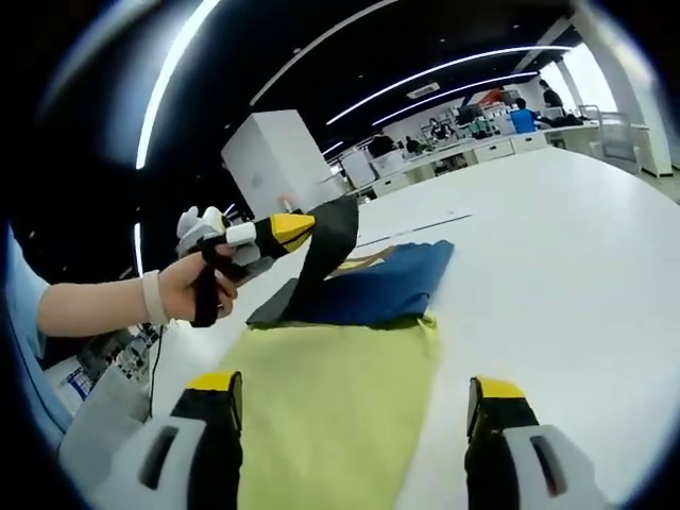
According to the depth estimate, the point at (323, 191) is 106.3 in from the camera.
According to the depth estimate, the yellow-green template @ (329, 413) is 5.9 in from the camera.
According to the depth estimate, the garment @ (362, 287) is 11.6 in from the camera.
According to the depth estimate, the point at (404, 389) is 5.6 in from the camera.
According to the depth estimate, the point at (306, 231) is 9.2 in from the camera.
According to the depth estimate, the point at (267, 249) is 8.8 in from the camera.
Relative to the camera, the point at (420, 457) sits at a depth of 3.6 in.
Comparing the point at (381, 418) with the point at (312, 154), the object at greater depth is the point at (312, 154).
